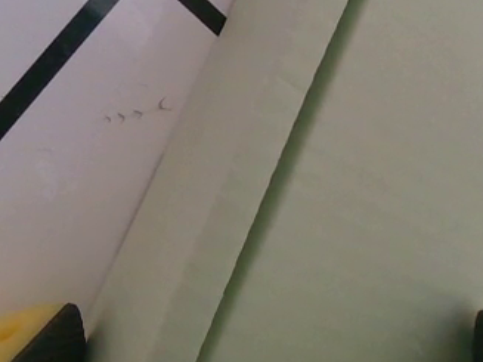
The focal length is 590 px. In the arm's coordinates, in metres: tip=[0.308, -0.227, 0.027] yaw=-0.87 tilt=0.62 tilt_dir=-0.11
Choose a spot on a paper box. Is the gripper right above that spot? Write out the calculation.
Paper box: pixel (451, 117)
Where the gripper would land: (277, 334)
Offset right in the image ≈ 0.023 m
Offset up in the image ≈ 0.035 m
Image right, in the arm's axes = (cos(yaw), sin(yaw)) = (cos(-0.87), sin(-0.87)) = (0.645, -0.764)
Image up, in the arm's axes = (-sin(yaw), cos(yaw)) = (0.764, 0.645)
Move = offset right × image right + offset up × image up = 0.023 × (0.645, -0.764) + 0.035 × (0.764, 0.645) = (0.042, 0.005) m
Target = tip + move = (0.308, -0.227) + (0.042, 0.005) = (0.350, -0.222) m
Distance to move = √(0.042² + 0.005²) = 0.042 m
Lined up (within 0.02 m)? 0.042 ≥ 0.02, so no
